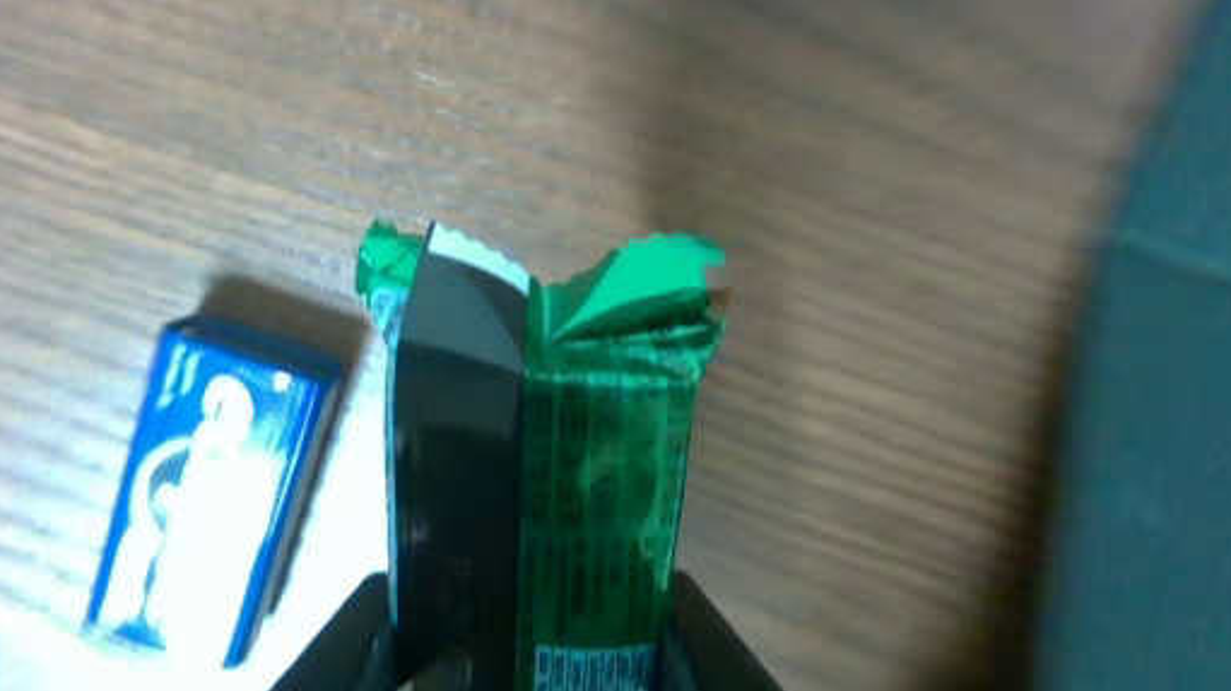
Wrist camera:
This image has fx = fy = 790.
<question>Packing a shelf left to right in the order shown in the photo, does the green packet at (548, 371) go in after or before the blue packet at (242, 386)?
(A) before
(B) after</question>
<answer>B</answer>
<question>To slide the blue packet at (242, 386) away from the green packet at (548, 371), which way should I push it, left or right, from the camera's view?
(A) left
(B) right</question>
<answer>A</answer>
